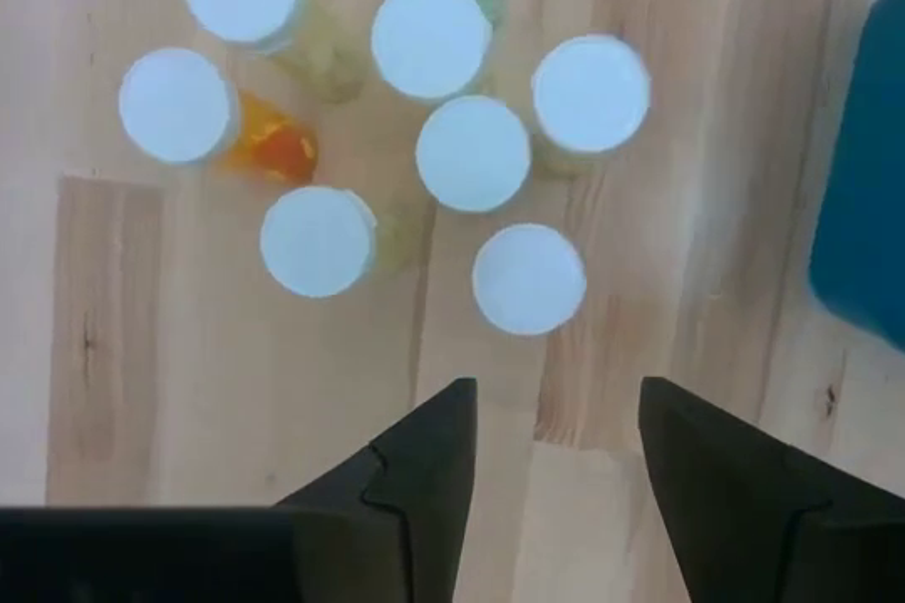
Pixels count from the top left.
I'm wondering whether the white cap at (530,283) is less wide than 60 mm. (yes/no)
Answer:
yes
